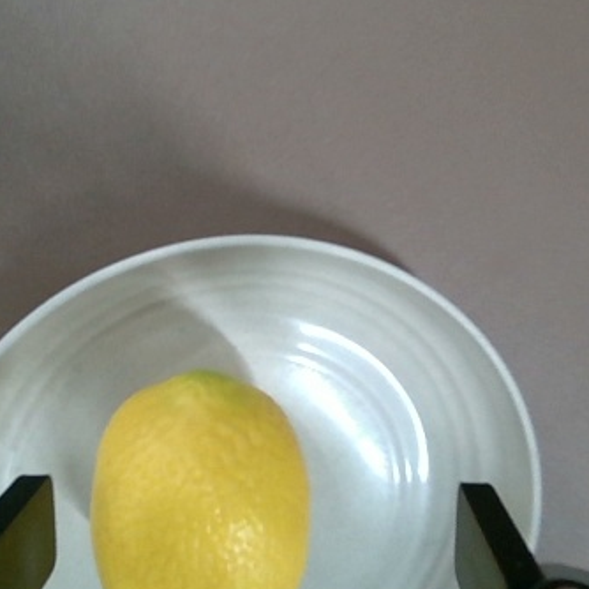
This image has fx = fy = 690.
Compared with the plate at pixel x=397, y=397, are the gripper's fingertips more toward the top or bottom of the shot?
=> Bottom
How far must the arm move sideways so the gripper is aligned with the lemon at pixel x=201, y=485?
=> Left: 1.4 centimetres
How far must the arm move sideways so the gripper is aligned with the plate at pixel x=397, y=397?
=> Right: 4.3 centimetres
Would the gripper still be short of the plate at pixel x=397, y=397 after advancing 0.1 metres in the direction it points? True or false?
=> False
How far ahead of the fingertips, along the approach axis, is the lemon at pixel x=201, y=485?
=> 0.8 centimetres
